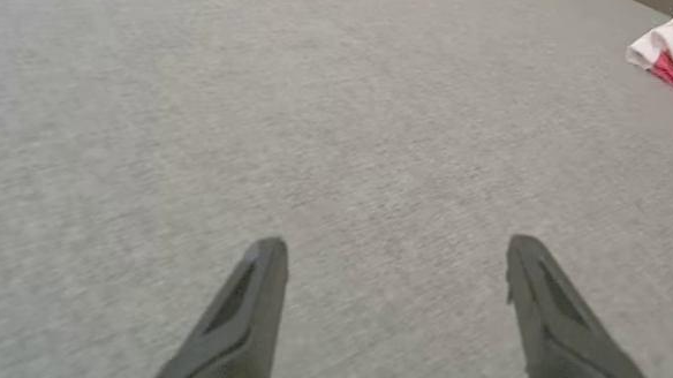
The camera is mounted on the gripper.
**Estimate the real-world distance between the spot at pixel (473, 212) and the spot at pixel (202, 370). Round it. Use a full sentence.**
The real-world distance between the spot at pixel (473, 212) and the spot at pixel (202, 370) is approximately 12 centimetres.

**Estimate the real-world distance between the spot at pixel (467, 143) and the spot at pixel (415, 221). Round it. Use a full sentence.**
The real-world distance between the spot at pixel (467, 143) and the spot at pixel (415, 221) is approximately 6 centimetres.

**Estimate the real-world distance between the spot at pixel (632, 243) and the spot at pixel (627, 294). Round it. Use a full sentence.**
The real-world distance between the spot at pixel (632, 243) and the spot at pixel (627, 294) is approximately 3 centimetres.

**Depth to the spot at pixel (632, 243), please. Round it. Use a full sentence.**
From the lens, the spot at pixel (632, 243) is about 19 centimetres away.

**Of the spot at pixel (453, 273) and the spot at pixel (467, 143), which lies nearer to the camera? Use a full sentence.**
Of the spot at pixel (453, 273) and the spot at pixel (467, 143), the camera is closer to the spot at pixel (453, 273).

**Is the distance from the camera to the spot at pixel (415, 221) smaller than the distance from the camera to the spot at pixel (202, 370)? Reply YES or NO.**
NO

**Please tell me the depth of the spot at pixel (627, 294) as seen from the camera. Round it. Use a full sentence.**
Seen from the camera, the spot at pixel (627, 294) lies at a depth of 17 centimetres.

